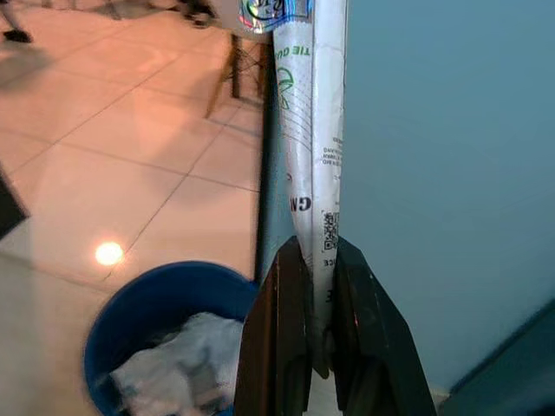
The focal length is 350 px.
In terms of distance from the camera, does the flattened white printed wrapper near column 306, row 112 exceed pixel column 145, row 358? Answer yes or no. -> No
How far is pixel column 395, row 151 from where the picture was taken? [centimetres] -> 37.7 cm
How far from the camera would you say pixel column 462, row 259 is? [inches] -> 18.0 in
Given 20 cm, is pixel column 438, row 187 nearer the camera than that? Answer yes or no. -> No
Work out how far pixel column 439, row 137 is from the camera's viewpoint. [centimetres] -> 35.4 cm
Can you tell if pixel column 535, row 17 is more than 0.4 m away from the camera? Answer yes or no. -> No
